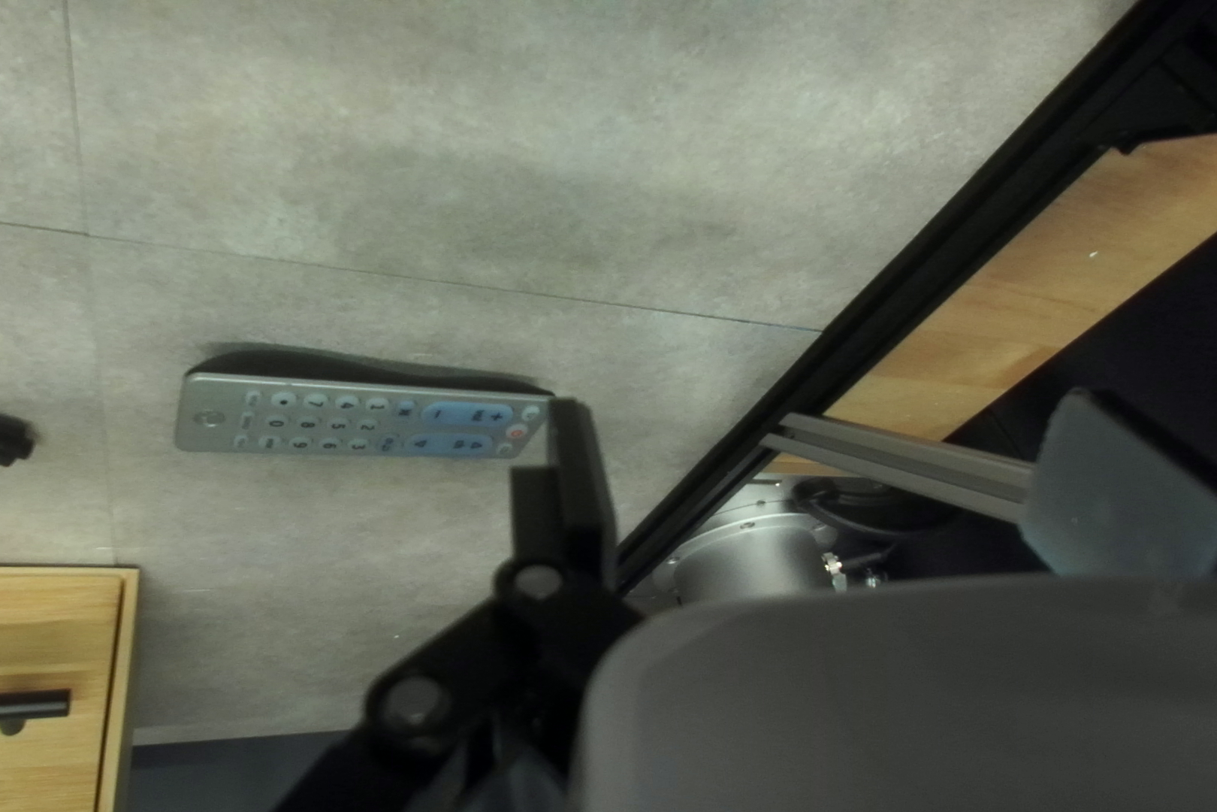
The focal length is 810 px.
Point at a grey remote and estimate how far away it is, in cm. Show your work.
Pixel: (347, 416)
Edges: (361, 455), (365, 363)
Apparent size = √((365 - 361)² + (455 - 363)²) = 92 px
True size ≈ 3.9 cm
Depth = focal length · true size / apparent size = 810 · 3.9 / 92 = 34.3 cm
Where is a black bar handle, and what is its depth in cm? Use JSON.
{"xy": [7, 709], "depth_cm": 36.0}
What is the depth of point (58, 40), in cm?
20.8
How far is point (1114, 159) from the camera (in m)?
0.31
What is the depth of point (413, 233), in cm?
28.2
